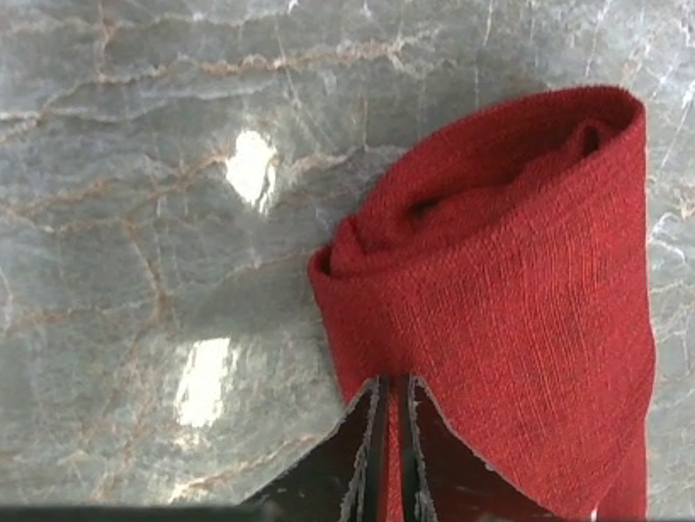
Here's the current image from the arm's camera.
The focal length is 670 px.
What's the distance to the surface at (x=680, y=374) from the camera position? Reply in plain English.
The camera sees the surface at (x=680, y=374) at a depth of 9.1 in.
is the surface at (x=619, y=420) closer than 9 in to the camera
(yes/no)
Yes
If I'm looking through this camera, how far away is the surface at (x=678, y=279)? Reply in plain English.
Measured from the camera, the surface at (x=678, y=279) is 8.3 in away.
Work out how far the surface at (x=16, y=402) is from the camera's viewpoint. Reply in plain English.
The z-distance from the camera to the surface at (x=16, y=402) is 5.6 in.
Camera-to-surface at (x=405, y=94) range? Reply in plain English.
Seen from the camera, the surface at (x=405, y=94) lies at a depth of 5.9 in.
how far away is the surface at (x=678, y=279) from the surface at (x=136, y=439)
Reply in plain English.
Measured point to point, the surface at (x=136, y=439) and the surface at (x=678, y=279) are 6.7 in apart.
Can you estimate how far the surface at (x=405, y=94) is from the surface at (x=619, y=420)? Reply in plain English.
The Euclidean distance from the surface at (x=619, y=420) to the surface at (x=405, y=94) measures 4.3 in.
How far away from the viewer does the surface at (x=510, y=291) sit? Reply in plain English.
Relative to the camera, the surface at (x=510, y=291) sits at a depth of 5.7 in.
